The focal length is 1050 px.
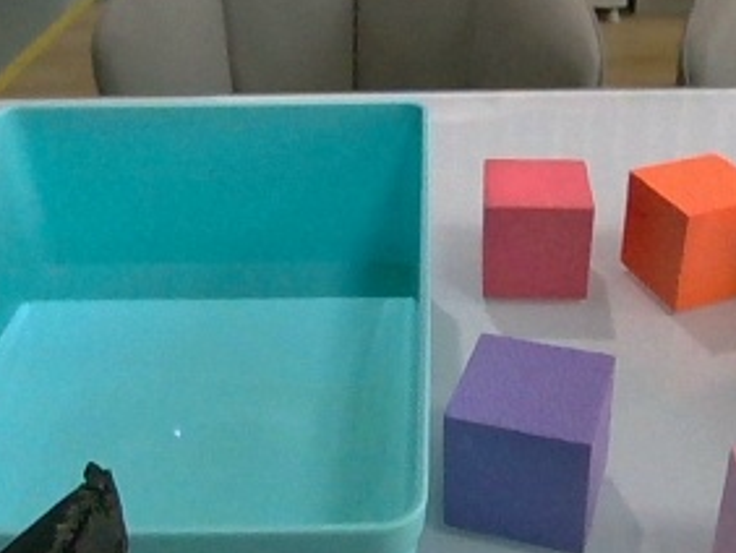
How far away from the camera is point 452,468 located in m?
0.414

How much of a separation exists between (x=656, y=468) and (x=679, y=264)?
12.9 cm

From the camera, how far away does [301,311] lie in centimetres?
57.5

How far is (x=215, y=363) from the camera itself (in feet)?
1.771

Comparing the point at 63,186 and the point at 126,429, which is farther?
the point at 63,186

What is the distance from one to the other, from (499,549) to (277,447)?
4.53 inches

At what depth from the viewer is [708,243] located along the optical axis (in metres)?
0.545

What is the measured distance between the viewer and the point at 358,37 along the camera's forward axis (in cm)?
102.3

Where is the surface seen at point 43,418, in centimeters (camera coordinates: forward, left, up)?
(50.7, 15.4, -6.8)

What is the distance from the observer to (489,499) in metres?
0.417

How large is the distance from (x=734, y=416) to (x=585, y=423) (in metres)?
0.135

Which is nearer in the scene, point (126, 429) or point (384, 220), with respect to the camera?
point (126, 429)

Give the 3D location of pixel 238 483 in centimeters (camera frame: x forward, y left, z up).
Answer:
(46.4, 5.6, -9.1)

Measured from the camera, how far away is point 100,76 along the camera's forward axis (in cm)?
97.4

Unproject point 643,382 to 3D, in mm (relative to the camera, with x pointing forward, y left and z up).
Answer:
(518, -138, -53)

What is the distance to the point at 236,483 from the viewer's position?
0.464 meters

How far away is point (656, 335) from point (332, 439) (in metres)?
0.187

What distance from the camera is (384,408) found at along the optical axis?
503 millimetres

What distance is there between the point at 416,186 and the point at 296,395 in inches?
5.50

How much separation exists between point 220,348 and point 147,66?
48.3 cm
